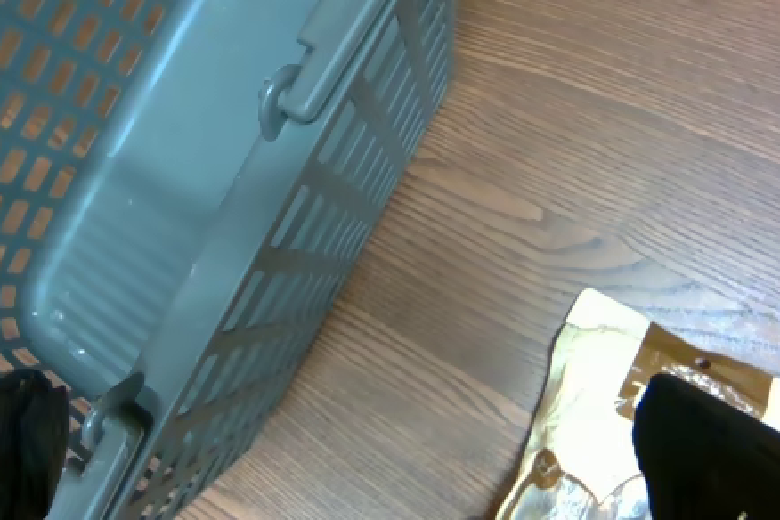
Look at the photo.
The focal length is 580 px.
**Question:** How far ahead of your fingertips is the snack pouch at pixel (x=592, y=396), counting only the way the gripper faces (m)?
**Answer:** Still 0.187 m.

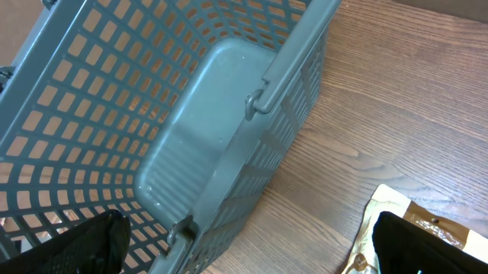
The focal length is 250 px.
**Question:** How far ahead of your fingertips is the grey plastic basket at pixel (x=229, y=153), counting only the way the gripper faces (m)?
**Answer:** Still 0.066 m.

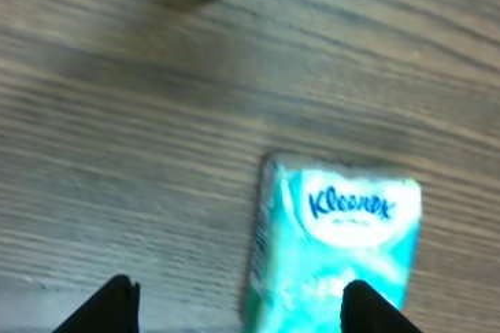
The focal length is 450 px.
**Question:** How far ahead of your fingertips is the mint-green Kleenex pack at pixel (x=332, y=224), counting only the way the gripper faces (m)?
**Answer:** Still 0.046 m.

